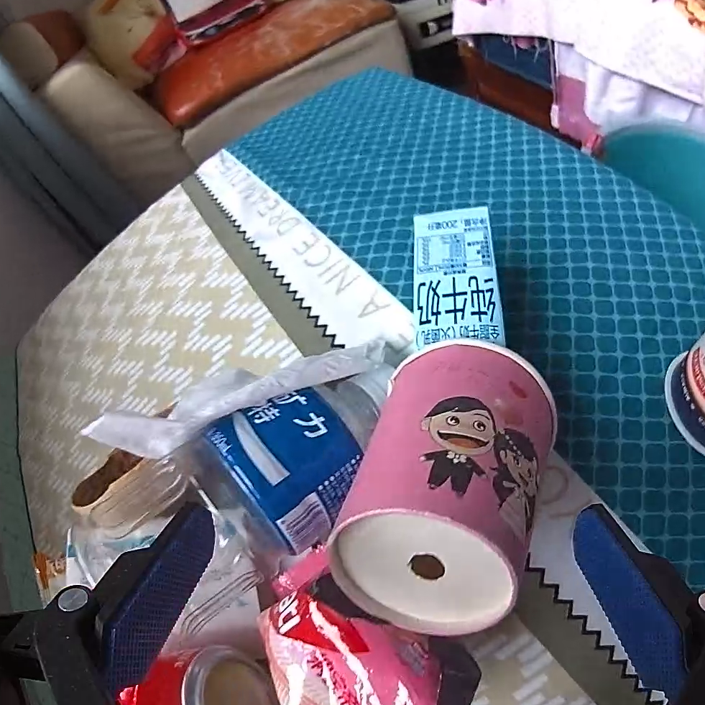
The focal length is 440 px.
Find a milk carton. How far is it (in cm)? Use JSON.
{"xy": [458, 279], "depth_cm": 18.4}
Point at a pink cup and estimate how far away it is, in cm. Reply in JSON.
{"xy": [454, 495], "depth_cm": 10.4}
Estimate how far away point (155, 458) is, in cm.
15.1
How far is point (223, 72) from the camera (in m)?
0.785
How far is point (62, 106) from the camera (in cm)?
59.2
